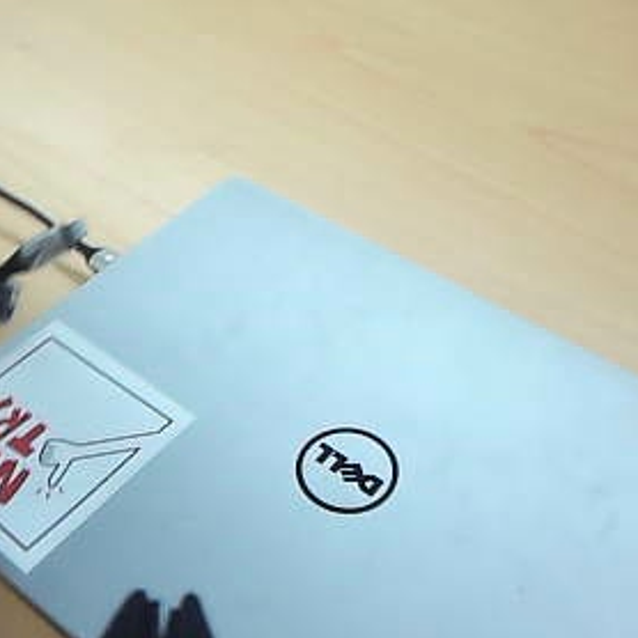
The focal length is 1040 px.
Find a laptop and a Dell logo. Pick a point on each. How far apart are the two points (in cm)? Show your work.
Laptop: at (478, 558), depth ≈ 38.0 cm
Dell logo: at (347, 471), depth ≈ 41.0 cm
Offset across the image ≈ 5.1 cm
Depth offset = 41.0 - 38.0 = 3.0 cm
Distance = √(offset across the image² + depth offset²) = √(5.1² + 3.0²) = 5.9 cm
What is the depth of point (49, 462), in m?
0.417
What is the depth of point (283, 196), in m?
0.538
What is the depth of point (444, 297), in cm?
48.0
